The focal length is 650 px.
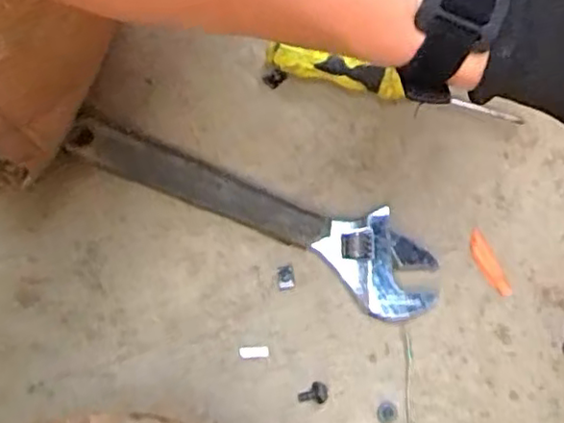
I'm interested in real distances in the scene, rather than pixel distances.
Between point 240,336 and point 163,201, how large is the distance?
118 mm

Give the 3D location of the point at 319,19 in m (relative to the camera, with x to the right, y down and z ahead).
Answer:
(0.015, -0.076, 0.258)

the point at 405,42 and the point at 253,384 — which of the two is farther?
the point at 253,384

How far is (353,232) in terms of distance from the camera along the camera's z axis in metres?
0.464

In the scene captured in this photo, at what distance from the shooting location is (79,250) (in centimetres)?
48.0

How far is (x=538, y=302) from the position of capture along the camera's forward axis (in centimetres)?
46.2

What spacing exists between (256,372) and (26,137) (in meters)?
0.230

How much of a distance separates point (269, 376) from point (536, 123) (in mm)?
285

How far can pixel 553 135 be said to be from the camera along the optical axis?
0.505 m

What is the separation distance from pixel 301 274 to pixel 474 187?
0.486ft

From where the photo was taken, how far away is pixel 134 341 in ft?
1.494

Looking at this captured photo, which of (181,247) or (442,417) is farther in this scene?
(181,247)

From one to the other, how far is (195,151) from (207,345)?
0.482 ft

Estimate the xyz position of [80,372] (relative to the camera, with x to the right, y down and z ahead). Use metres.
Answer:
(-0.138, 0.110, 0.451)

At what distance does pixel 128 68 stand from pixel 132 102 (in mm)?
30

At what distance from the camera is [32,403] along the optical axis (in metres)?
0.444

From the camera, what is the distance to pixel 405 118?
51.0cm

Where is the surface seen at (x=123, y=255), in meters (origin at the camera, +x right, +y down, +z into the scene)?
(-0.116, 0.032, 0.481)

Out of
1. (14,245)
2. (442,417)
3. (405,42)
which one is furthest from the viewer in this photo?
(14,245)

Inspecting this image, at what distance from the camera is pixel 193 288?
0.470 meters

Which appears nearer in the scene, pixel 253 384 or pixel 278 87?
pixel 253 384

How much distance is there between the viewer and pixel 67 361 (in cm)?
45.4

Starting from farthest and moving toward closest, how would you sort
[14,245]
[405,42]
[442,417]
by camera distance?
[14,245] → [442,417] → [405,42]
